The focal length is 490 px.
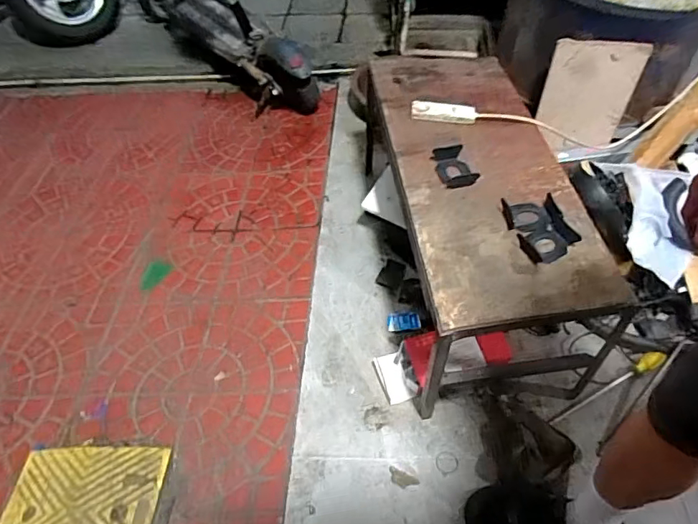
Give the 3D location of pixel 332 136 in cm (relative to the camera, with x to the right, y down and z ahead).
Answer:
(-5.1, -42.1, 166.6)

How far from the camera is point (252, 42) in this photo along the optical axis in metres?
1.720

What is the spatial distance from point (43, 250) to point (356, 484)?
1120 mm

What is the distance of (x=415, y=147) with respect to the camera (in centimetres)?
105.0

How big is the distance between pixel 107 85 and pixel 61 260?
908 millimetres

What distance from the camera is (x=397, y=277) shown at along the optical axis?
128.2 centimetres

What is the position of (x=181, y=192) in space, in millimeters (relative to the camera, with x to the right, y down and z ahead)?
(-514, -216, 1586)

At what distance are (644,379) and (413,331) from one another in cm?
54.3

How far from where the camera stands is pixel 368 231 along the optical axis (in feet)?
4.574

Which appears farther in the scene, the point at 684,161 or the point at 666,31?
the point at 684,161

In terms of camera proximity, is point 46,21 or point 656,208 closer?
point 656,208

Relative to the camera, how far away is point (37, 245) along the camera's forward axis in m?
1.512

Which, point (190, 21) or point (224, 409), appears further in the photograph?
point (190, 21)

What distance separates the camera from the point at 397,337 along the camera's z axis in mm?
1181

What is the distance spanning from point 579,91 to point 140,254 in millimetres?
1269

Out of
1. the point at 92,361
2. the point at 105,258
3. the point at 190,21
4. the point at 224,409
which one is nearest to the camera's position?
the point at 224,409

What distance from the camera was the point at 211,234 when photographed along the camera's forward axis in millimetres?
1444

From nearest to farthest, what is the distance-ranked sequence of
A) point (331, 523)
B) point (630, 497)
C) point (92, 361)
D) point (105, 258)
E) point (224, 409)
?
point (630, 497) < point (331, 523) < point (224, 409) < point (92, 361) < point (105, 258)

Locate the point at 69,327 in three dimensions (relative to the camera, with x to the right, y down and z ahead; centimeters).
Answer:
(-68.6, 16.3, 129.7)

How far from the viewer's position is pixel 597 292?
0.806 m

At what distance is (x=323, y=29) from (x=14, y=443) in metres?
1.739

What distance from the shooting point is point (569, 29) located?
1.197m

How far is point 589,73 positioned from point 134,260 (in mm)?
1308
